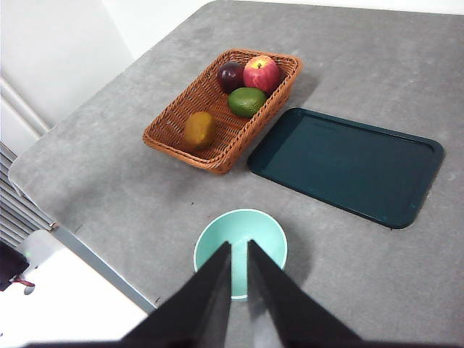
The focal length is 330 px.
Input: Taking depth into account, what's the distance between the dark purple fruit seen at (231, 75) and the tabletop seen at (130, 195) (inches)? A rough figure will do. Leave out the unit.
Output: 12
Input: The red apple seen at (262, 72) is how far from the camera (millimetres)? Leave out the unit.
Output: 596
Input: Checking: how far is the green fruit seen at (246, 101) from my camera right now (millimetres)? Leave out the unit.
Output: 584
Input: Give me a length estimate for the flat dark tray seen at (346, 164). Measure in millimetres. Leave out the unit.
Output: 269
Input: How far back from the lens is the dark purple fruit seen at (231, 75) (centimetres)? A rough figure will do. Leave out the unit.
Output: 63
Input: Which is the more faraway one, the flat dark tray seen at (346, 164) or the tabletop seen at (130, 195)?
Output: tabletop
